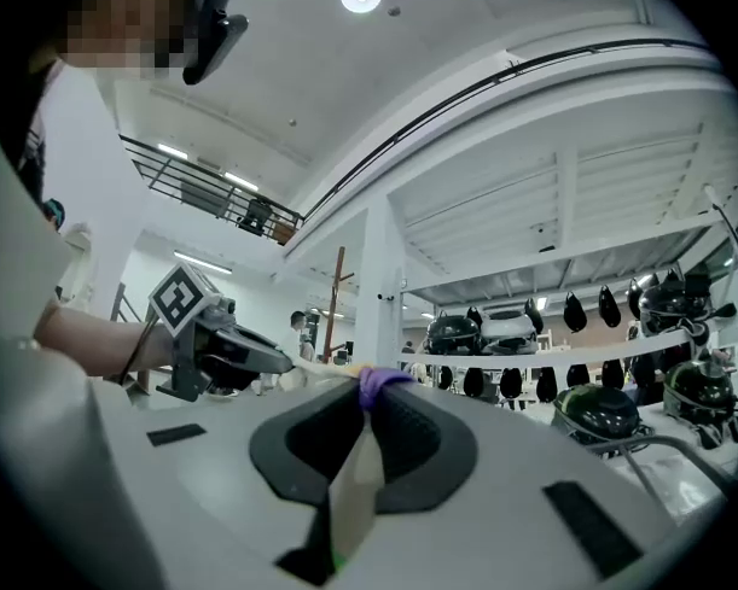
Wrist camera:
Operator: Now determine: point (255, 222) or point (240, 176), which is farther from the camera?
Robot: point (240, 176)
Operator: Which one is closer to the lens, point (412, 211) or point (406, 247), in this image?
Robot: point (412, 211)
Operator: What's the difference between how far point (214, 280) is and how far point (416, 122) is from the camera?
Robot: 1.50 m
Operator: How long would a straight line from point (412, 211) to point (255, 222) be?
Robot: 2.89 m
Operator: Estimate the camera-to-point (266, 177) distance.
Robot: 4.42 m
